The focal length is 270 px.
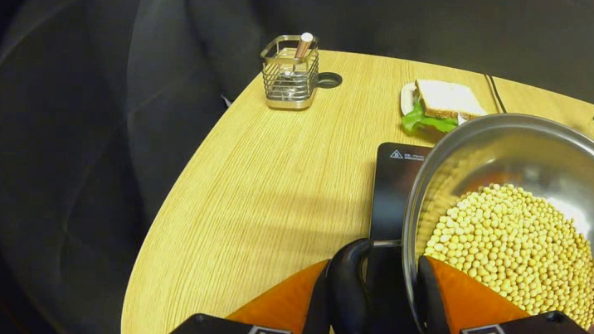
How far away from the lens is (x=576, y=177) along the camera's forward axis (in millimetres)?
135

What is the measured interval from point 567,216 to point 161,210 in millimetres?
432

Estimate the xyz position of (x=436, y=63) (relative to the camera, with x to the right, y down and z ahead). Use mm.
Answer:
(323, -286, 526)

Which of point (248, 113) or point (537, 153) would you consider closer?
point (537, 153)

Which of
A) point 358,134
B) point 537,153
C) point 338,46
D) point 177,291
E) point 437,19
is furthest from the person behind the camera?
point 338,46

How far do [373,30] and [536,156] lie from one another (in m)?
0.503

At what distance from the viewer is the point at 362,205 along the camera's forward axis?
0.929 ft

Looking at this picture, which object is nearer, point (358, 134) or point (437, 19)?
point (358, 134)

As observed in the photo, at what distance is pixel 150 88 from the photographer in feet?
1.786

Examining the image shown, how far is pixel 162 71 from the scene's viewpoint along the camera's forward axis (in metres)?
0.556

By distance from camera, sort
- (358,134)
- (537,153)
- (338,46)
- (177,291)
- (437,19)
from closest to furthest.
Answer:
(537,153) → (177,291) → (358,134) → (437,19) → (338,46)

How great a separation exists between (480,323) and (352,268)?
68mm

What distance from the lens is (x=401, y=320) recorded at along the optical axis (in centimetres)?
12.7

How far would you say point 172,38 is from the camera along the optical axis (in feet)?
1.771

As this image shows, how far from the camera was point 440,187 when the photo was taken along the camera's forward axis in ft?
0.539

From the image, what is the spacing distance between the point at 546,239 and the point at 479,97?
393 mm

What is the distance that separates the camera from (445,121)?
1.077 feet

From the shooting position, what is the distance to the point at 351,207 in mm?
284

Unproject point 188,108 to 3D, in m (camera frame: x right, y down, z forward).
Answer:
(-0.303, -0.166, 0.667)

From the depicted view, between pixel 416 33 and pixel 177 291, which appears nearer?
pixel 177 291

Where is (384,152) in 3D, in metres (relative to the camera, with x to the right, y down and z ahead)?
(0.093, -0.018, 0.273)

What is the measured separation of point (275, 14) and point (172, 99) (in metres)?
0.350

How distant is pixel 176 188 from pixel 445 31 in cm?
61.9
